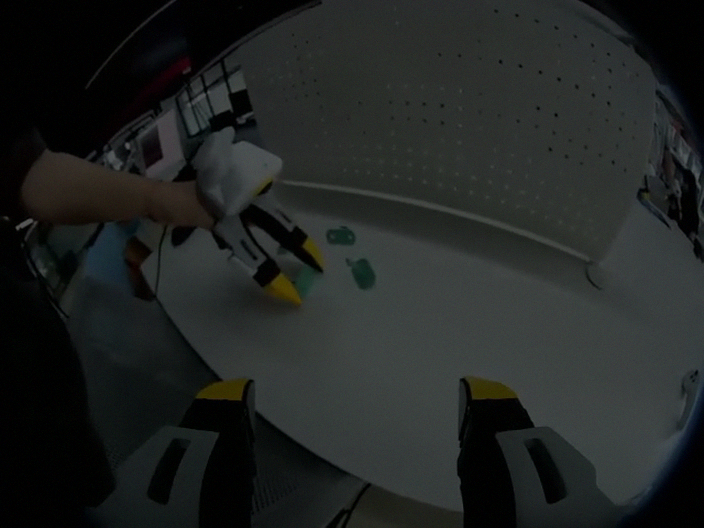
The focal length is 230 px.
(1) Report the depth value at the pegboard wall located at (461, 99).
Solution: 21.7cm
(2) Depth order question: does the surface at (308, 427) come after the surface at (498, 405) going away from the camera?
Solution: yes
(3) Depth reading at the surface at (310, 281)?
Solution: 29.7cm
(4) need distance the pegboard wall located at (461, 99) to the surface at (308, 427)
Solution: 41.3cm
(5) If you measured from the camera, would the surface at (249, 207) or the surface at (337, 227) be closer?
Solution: the surface at (249, 207)
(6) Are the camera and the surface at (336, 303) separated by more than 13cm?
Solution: yes
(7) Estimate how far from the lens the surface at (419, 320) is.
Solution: 24.3cm
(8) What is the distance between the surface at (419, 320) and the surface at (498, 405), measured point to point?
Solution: 18.3cm
